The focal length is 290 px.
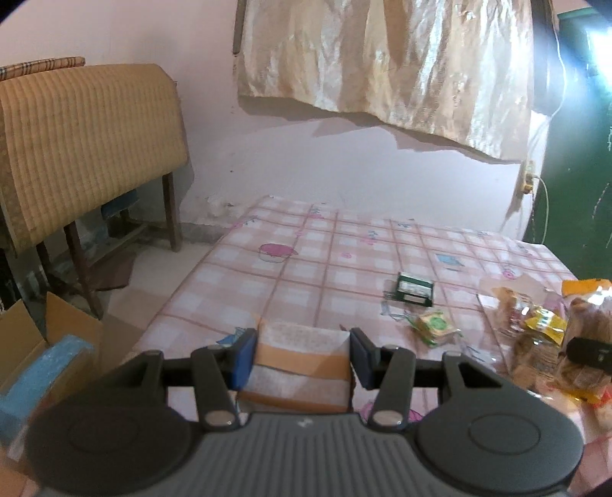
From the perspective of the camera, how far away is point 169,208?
1089 mm

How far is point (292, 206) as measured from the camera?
0.67 metres

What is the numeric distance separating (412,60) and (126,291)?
1396 mm

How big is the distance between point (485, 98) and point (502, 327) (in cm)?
100.9

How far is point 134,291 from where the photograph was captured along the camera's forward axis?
0.94 meters

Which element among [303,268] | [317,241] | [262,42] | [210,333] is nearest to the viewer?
[210,333]

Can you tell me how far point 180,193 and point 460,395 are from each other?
1.34 metres

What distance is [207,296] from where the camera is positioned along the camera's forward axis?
1.160 feet

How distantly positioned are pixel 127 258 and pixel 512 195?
1.78 meters

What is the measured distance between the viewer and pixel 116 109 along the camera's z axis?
604 millimetres

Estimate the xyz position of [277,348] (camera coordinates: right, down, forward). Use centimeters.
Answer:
(-1.3, 3.8, 12.8)

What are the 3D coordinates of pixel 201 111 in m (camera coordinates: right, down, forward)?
(-0.435, -0.642, 0.997)

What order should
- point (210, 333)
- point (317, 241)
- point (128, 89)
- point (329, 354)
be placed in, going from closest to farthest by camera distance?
point (329, 354)
point (210, 333)
point (317, 241)
point (128, 89)

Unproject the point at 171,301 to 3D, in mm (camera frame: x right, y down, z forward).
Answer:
(-172, 45, 333)

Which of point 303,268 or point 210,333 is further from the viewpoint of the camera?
point 303,268

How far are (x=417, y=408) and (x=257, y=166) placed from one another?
42.26 inches

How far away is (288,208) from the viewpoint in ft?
2.18

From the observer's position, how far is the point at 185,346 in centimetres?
27.6

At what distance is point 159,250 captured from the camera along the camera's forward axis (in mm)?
1198

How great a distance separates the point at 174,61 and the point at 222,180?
605mm

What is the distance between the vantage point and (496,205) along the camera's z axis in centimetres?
105.2

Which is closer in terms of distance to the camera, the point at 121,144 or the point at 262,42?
the point at 121,144
